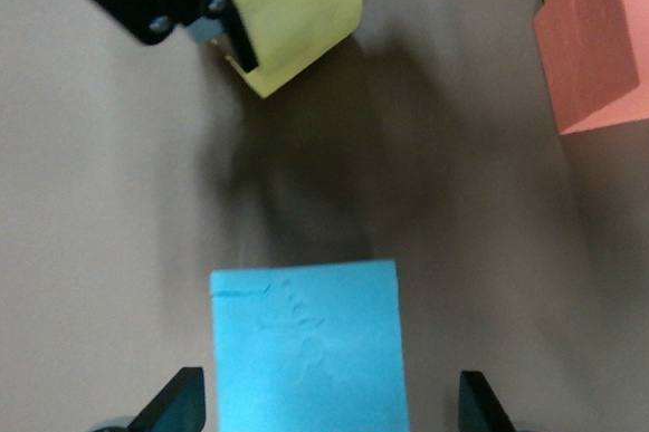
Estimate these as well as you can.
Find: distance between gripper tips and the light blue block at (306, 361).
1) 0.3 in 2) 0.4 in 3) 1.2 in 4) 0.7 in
3
